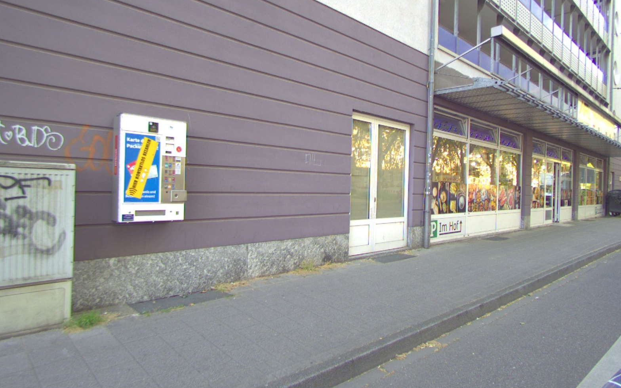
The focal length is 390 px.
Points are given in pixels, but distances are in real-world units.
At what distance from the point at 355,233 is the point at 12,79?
202 inches

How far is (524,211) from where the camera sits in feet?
41.5

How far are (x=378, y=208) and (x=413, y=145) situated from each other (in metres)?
1.56

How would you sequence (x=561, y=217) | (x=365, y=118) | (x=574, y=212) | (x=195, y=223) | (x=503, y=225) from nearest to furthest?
(x=195, y=223)
(x=365, y=118)
(x=503, y=225)
(x=561, y=217)
(x=574, y=212)

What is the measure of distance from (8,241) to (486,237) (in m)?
9.82

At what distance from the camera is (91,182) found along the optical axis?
3.82 meters

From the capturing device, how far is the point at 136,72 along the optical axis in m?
4.07

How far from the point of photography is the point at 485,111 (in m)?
10.1

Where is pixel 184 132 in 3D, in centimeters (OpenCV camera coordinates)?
(-135, -64, 419)

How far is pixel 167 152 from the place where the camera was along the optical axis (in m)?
4.04

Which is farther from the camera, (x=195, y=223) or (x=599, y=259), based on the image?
(x=599, y=259)

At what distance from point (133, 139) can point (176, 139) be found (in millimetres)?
453

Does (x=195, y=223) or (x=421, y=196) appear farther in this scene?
(x=421, y=196)

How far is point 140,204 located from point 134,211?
0.28ft

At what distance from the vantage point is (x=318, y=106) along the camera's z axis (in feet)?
19.7

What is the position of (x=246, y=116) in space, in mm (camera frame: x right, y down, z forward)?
(-830, -969, 5052)

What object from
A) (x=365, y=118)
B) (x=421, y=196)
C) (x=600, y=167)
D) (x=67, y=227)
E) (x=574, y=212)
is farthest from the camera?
(x=600, y=167)

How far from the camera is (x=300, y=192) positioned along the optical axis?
580 cm

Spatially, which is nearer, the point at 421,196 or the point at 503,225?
the point at 421,196

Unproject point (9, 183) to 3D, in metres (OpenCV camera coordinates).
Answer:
(-2.40, -0.08, 3.10)

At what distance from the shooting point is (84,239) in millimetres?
3787

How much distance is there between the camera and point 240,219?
16.5 ft

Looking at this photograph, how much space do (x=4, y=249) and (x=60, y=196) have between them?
0.55 metres
